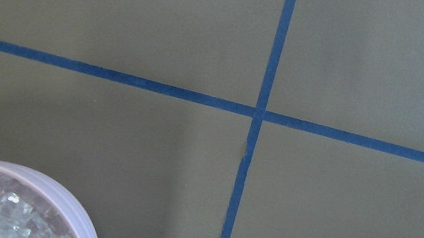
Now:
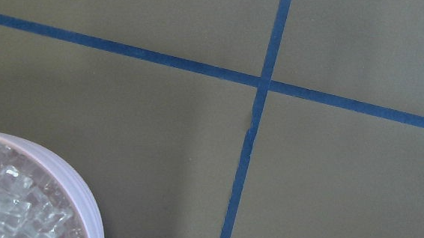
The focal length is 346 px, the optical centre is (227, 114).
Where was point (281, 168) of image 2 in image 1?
[274, 195]
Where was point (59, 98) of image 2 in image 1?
[59, 124]
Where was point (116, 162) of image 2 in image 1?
[114, 187]
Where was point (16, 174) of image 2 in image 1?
[17, 201]
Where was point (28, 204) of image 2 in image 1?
[28, 231]
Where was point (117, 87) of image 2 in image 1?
[116, 115]
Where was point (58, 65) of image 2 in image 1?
[59, 92]
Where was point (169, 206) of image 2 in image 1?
[165, 231]
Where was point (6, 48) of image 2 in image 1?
[8, 74]
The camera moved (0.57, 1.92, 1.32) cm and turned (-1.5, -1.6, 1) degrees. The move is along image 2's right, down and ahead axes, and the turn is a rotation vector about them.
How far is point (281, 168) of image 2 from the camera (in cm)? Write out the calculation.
Match in image 1: (274, 195)
Lens distortion: small
With the camera's turn undone = (274, 195) rotated by (1.5, 1.6, -1) degrees = (285, 185)
Parallax in y = 185 - 168 = 17 px
Pixels from centre = 185 - 114 = 71 px
Depth = (focal length * move down - pixels from centre * move ahead) / parallax = (346 * 1.92 - 71 * 1.32) / 17 = (664.32 - 93.72) / 17 = 570.6 / 17 = 33.6 cm
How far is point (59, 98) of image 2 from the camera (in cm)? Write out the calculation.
Match in image 1: (59, 124)
Lens distortion: small
With the camera's turn undone = (59, 124) rotated by (1.5, 1.6, -1) degrees = (71, 118)
Parallax in y = 118 - 98 = 20 px
Pixels from centre = 118 - 114 = 4 px
Depth = (focal length * move down - pixels from centre * move ahead) / parallax = (346 * 1.92 - 4 * 1.32) / 20 = (664.32 - 5.28) / 20 = 659.04 / 20 = 33.0 cm
